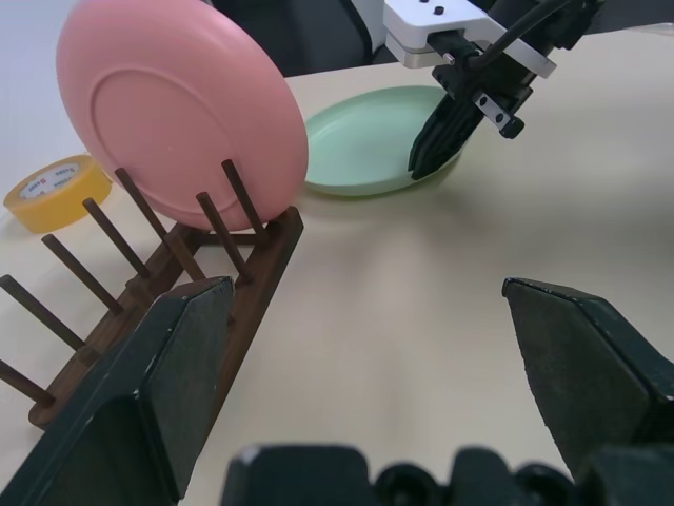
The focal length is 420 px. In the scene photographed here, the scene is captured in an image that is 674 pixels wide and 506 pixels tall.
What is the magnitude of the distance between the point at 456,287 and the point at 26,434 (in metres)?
0.293

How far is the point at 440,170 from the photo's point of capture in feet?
1.188

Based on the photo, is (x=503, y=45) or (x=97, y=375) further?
(x=503, y=45)

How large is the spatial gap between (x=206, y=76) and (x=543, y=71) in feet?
0.620

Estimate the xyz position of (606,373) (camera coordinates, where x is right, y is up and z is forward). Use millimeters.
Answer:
(45, -19, 67)

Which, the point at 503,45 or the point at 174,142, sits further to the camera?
the point at 174,142

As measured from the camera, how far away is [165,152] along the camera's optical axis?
27.5 centimetres

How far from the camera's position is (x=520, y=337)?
3.82 inches

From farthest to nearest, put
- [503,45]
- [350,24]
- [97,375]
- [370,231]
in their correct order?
[350,24]
[370,231]
[503,45]
[97,375]

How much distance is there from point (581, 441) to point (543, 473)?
2.8cm

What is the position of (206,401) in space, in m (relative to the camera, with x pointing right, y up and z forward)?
(-0.025, -0.029, 0.083)

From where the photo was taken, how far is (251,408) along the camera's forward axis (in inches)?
9.37

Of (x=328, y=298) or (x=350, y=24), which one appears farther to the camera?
(x=350, y=24)

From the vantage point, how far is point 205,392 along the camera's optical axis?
0.270ft

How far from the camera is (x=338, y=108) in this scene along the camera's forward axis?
0.483 meters

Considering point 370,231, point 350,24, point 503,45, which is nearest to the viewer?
point 503,45

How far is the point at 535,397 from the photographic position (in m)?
0.089

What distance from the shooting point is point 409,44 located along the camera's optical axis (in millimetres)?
247

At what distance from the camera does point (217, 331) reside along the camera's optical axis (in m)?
0.091

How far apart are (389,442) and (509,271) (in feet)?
0.434

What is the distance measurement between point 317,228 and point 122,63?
179 mm

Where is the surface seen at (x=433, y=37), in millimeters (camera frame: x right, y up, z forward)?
(58, 129, 242)
